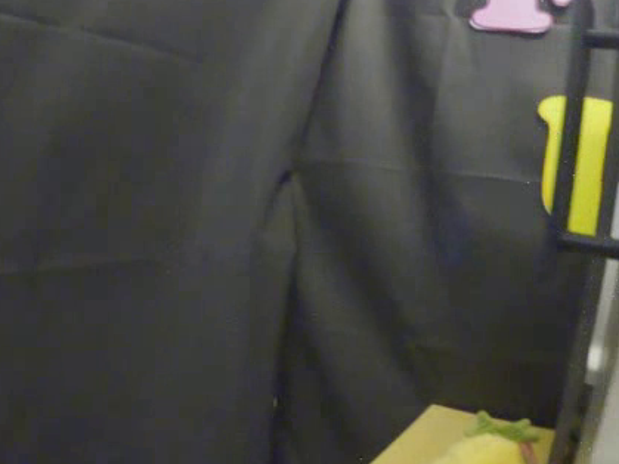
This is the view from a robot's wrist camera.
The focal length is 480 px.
**What depth would a depth sensor at the camera report for point (457, 381) (millimeters)? A rough figure will do. Number only.**
1007

**What depth would a depth sensor at the camera report for point (232, 251) (millimeters)? A rough figure will do. Number only.**
999

**What depth would a depth sensor at the camera report for point (274, 384) (millimeters)? A rough figure will do. Number only.**
1143

**What depth would a depth sensor at the camera report for point (566, 345) (millimeters)? A rough figure will do. Number only.**
850

**What depth would a depth sensor at the camera report for point (279, 314) (millimeters)? A rough figure will do. Number only.**
1126

**What depth would a depth sensor at the camera report for point (404, 173) (millimeters)? A rough figure will do. Number only.**
1022

**distance camera point (176, 167)
Use millimeters. A rough figure will do. Number only.**
865

**What's the spatial distance between point (457, 381) and point (176, 167) (millimeters)? A rough figure will do. Number only.**
801

